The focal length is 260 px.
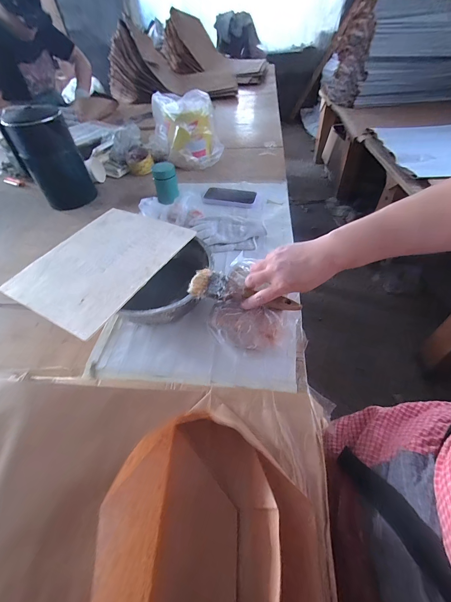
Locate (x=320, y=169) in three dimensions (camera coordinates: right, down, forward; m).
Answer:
(0.848, -1.174, 2.287)

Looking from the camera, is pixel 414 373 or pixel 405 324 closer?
pixel 414 373

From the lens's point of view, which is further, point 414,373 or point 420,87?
point 420,87

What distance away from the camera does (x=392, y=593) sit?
25.0cm

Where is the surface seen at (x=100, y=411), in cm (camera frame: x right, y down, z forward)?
(-17.5, 15.5, 36.0)

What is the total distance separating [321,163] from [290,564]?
2752 millimetres

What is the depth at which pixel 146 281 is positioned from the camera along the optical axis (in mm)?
425

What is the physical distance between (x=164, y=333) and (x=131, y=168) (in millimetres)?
701

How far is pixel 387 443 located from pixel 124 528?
0.344 meters

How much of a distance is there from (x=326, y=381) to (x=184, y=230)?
102.3 centimetres

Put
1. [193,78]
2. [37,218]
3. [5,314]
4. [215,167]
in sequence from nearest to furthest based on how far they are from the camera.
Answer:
[5,314] → [37,218] → [215,167] → [193,78]

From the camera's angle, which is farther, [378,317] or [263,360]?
[378,317]

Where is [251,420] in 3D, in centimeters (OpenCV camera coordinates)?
(3.6, 16.6, 35.6)

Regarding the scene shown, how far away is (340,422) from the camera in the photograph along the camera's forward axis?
0.442 metres

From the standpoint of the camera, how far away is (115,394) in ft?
1.223

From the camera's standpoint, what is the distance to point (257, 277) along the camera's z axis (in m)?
0.379

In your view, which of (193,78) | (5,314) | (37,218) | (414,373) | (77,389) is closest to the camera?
(77,389)

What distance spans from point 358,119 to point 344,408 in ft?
5.544

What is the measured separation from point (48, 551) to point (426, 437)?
0.432 meters

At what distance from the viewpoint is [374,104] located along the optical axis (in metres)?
1.668

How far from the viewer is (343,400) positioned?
1.156m

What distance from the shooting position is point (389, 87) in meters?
1.607

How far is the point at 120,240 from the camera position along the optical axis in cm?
49.8
